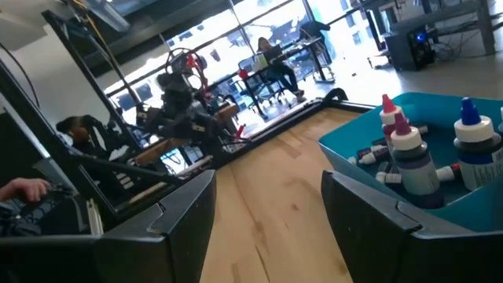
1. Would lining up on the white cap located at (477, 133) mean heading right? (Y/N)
Y
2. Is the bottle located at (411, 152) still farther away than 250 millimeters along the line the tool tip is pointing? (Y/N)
N
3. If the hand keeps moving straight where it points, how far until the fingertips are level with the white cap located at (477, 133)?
12.4 centimeters
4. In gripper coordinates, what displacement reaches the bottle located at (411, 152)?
right 16.0 centimeters, down 5.2 centimeters and forward 15.4 centimeters
